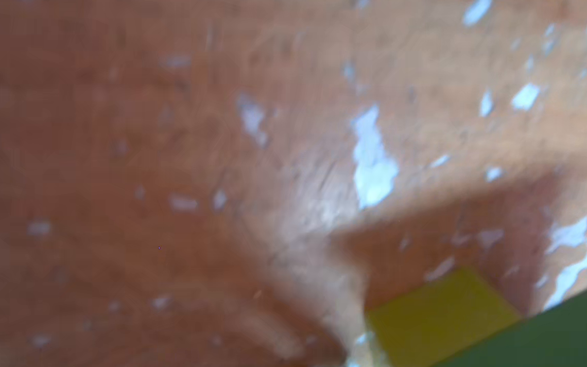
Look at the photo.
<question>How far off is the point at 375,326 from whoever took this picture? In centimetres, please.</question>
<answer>It's about 8.3 centimetres away.</answer>
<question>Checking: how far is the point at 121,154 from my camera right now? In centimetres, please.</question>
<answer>The depth is 5.6 centimetres.</answer>
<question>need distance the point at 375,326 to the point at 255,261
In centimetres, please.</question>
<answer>That's roughly 3.6 centimetres.</answer>
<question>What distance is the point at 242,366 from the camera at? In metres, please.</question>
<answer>It's 0.082 metres away.</answer>
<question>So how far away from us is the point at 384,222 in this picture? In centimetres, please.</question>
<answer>7.5 centimetres.</answer>
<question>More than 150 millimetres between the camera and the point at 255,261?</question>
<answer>No.</answer>
